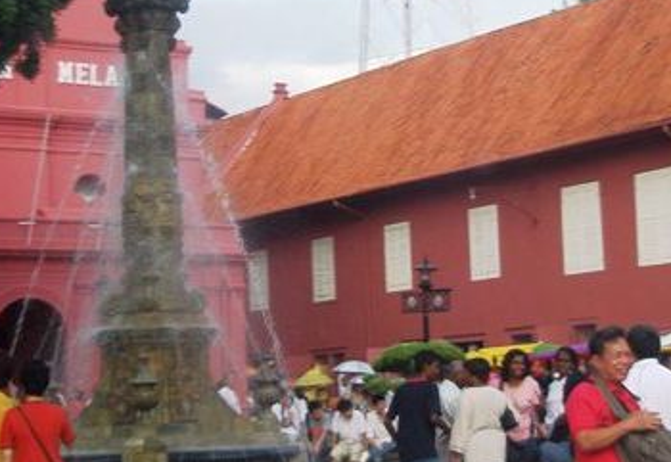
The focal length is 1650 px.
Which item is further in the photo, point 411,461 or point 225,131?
point 225,131

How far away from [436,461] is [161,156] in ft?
19.5

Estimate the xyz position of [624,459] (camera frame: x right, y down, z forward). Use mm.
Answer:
(1363, 1077, 7838)

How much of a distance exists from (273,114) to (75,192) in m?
11.9

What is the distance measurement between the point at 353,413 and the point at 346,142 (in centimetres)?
2455

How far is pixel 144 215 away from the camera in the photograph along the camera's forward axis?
17.1 metres

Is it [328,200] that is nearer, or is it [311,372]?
[311,372]

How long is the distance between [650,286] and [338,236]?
33.8 ft

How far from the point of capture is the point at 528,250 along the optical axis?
1338 inches

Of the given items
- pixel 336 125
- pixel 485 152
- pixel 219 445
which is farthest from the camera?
pixel 336 125

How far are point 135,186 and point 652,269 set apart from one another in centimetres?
1598

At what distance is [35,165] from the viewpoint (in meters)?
35.4

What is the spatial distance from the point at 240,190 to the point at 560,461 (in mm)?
31364

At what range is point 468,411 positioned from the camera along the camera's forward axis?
502 inches

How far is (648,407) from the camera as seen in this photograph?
893cm

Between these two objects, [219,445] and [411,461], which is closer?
[411,461]

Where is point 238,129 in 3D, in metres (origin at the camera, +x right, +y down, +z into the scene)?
(-2.85, -2.99, 48.33)

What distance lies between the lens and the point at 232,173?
4514 centimetres

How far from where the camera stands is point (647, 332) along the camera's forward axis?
9.07 metres

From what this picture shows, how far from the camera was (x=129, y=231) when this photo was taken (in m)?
17.2

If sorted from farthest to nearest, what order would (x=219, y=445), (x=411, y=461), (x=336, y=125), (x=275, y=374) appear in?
(x=336, y=125)
(x=275, y=374)
(x=219, y=445)
(x=411, y=461)

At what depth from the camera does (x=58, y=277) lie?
34.0 metres

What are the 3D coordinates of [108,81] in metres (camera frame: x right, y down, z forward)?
(-5.05, -3.33, 36.46)
